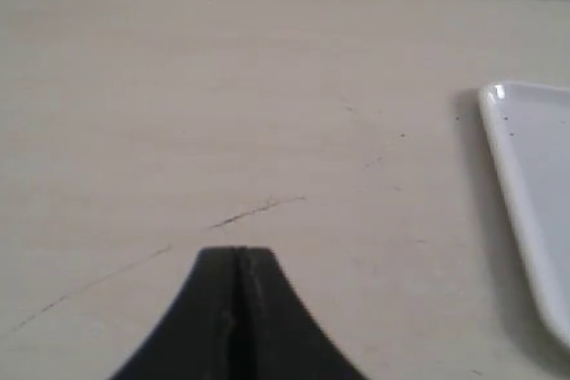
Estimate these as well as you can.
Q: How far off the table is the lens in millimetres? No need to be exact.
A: roughly 267 mm
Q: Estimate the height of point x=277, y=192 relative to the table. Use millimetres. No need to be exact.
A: roughly 0 mm
